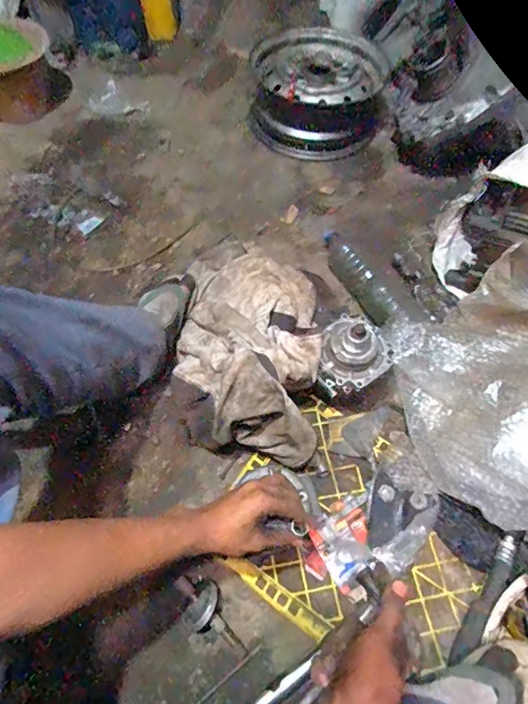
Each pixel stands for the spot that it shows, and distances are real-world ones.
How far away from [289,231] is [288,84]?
0.363 metres

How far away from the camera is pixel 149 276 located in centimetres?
91.9

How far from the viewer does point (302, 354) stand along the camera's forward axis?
695 millimetres

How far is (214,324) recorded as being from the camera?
78.4cm

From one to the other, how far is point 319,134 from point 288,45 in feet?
0.816

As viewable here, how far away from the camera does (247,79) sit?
1.083 metres

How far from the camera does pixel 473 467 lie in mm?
622

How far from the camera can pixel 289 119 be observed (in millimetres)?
1032

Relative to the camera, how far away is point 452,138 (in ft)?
3.078

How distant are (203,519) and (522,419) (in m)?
0.464

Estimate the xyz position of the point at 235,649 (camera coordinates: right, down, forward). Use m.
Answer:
(-0.041, 0.427, 0.611)

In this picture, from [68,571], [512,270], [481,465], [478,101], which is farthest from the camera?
[478,101]

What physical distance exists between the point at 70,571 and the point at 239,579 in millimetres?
348

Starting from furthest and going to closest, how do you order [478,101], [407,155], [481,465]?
[407,155] → [478,101] → [481,465]

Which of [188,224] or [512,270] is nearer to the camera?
[512,270]

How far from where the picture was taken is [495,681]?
0.518 m

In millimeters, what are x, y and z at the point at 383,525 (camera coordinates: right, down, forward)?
(188, 274, 672)

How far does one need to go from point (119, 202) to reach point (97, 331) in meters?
0.537

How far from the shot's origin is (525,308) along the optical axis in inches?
27.82

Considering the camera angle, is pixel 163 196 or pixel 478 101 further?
pixel 163 196

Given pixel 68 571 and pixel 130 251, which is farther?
pixel 130 251

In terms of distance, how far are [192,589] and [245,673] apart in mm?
132

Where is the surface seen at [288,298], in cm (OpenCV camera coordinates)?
(4.6, -10.1, 80.7)
